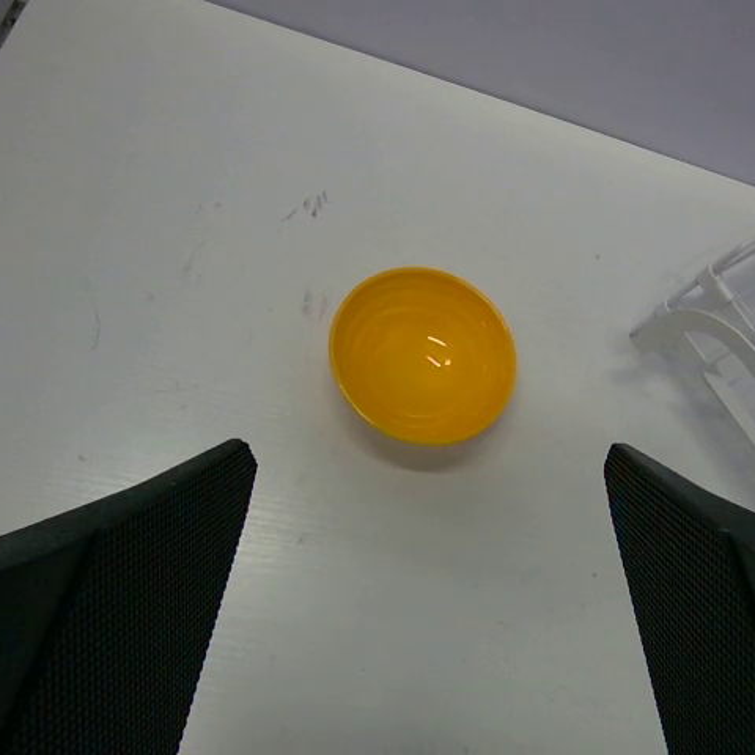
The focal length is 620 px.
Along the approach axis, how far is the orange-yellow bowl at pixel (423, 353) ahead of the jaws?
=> Roughly 20.9cm.
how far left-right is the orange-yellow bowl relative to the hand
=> Left 1.6cm.
